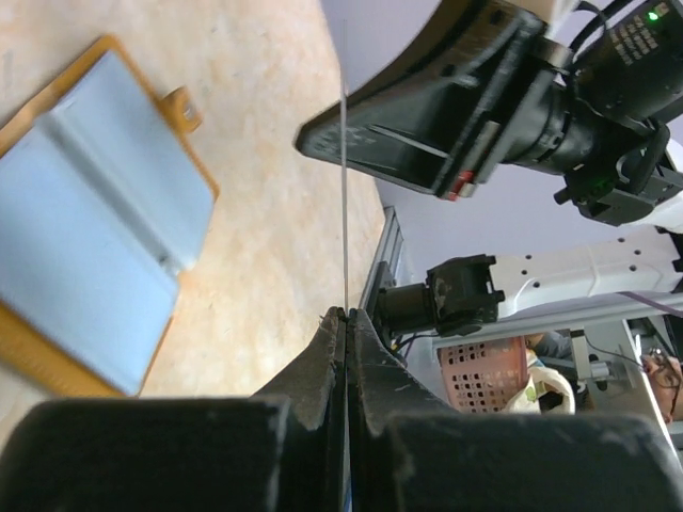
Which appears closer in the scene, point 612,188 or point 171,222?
point 171,222

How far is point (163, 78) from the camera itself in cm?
26.5

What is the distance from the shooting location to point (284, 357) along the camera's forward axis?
0.339 metres

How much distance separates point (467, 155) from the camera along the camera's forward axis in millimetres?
245

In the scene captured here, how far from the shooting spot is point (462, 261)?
1.827 feet

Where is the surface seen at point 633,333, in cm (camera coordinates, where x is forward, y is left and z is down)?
(103.9, -66.9, 17.7)

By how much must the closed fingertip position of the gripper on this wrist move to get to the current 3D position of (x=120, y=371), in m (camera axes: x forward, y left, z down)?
(0.036, 0.091, 0.027)

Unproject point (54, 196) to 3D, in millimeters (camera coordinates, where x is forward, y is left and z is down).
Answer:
(176, 110, -23)

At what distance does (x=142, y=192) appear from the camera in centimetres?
22.2

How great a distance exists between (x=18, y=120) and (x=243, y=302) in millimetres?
163

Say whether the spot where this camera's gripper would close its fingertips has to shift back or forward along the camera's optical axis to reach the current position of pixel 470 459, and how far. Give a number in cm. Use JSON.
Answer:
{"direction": "back", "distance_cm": 11.8}

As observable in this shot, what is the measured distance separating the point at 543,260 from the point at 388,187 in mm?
394

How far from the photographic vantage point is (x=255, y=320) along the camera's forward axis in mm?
310

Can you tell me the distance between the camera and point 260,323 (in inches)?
12.49

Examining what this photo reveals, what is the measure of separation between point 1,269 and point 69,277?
0.084 feet

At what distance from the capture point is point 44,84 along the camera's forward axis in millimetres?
187

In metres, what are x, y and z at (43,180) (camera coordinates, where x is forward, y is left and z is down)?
(0.172, 0.112, -0.028)

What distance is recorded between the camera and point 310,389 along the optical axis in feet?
0.269

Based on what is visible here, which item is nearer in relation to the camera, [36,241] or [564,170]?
[36,241]

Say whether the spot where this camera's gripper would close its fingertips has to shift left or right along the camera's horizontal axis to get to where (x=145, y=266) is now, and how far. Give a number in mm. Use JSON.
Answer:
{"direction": "left", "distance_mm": 91}

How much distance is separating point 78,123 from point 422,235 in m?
0.753

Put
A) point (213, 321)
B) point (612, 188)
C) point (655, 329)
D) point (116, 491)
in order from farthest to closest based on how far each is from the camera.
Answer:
1. point (655, 329)
2. point (612, 188)
3. point (213, 321)
4. point (116, 491)

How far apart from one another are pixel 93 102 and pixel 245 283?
0.143 m

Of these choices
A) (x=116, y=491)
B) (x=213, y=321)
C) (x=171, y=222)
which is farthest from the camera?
(x=213, y=321)

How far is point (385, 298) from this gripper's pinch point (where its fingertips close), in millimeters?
448

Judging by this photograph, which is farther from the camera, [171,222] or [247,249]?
[247,249]

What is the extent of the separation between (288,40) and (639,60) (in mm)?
354
